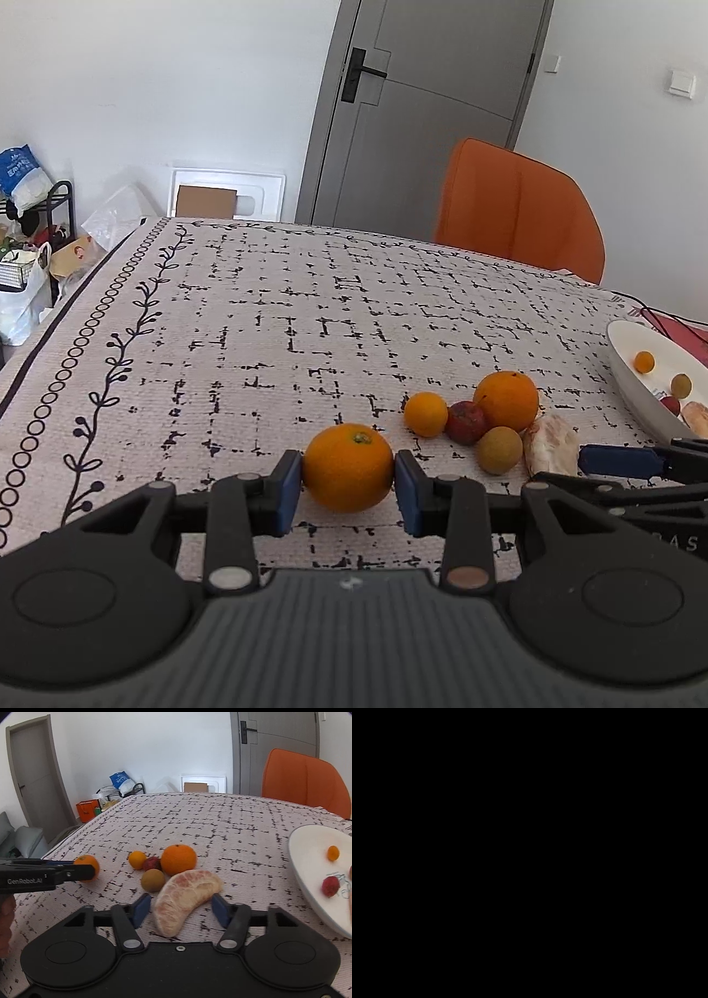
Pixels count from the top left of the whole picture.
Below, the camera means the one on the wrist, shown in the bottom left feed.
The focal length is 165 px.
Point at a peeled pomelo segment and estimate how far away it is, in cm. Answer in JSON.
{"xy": [187, 899], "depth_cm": 15.2}
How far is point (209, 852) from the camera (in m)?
0.230
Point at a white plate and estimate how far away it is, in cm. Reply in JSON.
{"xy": [308, 852], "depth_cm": 18.3}
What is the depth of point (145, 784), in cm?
177.8
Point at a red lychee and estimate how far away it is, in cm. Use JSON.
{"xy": [151, 863], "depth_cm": 19.7}
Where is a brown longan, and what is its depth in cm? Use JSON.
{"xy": [153, 880], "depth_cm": 17.7}
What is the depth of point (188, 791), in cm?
161.3
